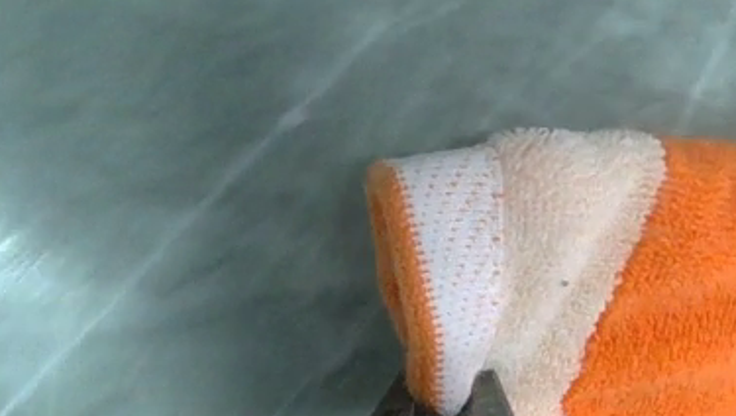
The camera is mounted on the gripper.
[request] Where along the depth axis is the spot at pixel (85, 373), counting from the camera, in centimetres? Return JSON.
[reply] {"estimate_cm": 14.4}
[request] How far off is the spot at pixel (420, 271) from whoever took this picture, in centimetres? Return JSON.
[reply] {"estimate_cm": 12.8}
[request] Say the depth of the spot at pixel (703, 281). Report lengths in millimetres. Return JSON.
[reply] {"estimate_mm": 154}
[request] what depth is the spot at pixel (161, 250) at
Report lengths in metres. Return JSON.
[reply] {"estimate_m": 0.140}
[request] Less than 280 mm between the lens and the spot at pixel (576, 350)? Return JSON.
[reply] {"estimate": true}
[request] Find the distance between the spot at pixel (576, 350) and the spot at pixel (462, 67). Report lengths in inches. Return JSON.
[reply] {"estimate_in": 2.2}
